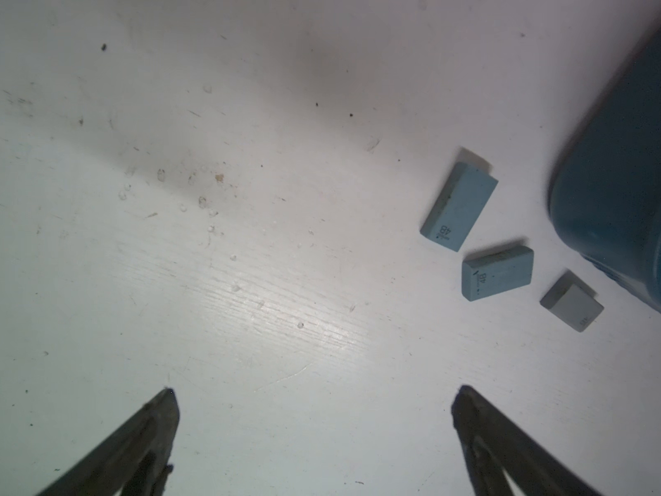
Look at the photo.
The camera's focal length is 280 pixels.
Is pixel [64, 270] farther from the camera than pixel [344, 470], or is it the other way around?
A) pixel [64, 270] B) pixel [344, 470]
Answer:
B)
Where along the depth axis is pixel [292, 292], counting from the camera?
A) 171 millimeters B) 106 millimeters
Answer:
A)
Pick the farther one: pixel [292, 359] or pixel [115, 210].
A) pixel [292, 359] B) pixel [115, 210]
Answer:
A)
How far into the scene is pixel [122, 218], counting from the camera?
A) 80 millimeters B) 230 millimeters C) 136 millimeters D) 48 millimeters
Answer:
C)
